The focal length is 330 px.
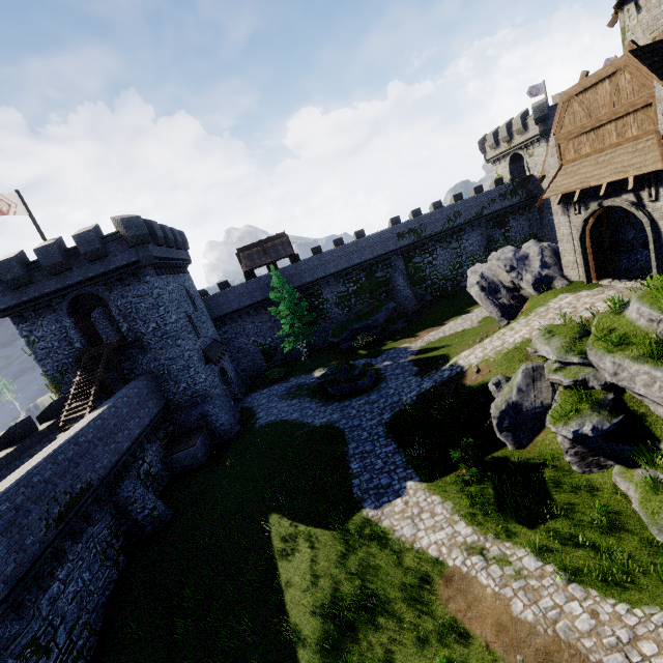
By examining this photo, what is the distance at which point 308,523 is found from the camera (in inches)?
560

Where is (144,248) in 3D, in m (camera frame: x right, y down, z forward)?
(-12.80, -5.71, 22.69)

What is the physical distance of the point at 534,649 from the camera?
26.9ft

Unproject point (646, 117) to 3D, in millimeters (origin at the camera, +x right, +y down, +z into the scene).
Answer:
(11850, -8036, 12453)

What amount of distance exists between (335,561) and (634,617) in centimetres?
853

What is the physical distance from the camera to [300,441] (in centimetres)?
2045

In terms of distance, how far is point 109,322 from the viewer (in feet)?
100

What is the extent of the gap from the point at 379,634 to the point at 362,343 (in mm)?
23519

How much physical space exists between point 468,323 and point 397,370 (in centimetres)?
910

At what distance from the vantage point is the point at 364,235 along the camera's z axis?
42.7 meters

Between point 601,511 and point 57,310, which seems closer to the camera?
point 601,511

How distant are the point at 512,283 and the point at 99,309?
33.5m

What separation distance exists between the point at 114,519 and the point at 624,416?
2184 centimetres

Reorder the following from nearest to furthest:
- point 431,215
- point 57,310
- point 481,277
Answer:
1. point 481,277
2. point 57,310
3. point 431,215

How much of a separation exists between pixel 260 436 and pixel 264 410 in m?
4.39

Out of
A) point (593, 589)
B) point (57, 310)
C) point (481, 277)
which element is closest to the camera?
point (593, 589)

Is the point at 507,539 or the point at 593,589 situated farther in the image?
the point at 507,539

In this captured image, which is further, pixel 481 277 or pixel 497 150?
pixel 497 150

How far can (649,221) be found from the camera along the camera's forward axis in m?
13.5

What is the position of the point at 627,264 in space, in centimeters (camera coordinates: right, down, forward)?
(1581, -357, 1772)

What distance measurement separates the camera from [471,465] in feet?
44.8

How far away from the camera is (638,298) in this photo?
10695 millimetres

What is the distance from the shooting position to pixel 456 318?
32.2 metres
